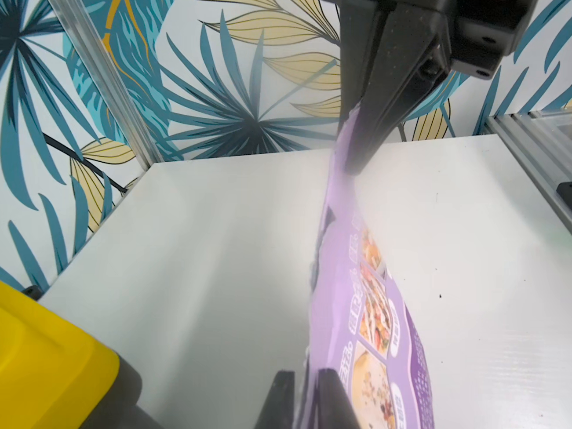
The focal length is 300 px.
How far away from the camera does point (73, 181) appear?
54.5 cm

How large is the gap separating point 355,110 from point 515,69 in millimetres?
551

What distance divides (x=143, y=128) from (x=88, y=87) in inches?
4.68

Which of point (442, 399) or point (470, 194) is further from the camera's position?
point (470, 194)

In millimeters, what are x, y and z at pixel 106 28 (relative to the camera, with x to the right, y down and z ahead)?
(-327, -320, 564)

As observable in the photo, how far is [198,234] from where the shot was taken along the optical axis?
0.481 metres

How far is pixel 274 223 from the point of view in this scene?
0.465m

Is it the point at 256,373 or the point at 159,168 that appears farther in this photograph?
the point at 159,168

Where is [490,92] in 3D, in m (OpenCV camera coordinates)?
(0.387, -0.216, 0.532)

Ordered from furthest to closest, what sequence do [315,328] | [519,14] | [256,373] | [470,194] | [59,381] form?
[470,194], [256,373], [59,381], [519,14], [315,328]

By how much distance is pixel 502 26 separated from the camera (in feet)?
0.433

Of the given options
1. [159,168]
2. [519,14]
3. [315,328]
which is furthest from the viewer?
[159,168]

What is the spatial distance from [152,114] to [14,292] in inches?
20.33

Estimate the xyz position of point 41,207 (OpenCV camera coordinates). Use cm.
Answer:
(-38.3, -1.0, 49.1)

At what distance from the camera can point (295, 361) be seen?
302mm

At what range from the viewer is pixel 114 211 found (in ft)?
1.892

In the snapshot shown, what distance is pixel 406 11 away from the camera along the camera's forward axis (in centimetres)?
12.4

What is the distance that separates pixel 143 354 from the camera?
346 mm

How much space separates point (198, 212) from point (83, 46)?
361mm

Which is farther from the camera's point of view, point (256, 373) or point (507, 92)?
point (507, 92)

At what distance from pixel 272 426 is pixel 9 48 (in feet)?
2.059

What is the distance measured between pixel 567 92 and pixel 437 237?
0.421 metres

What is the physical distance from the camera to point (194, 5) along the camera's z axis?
51.6 centimetres
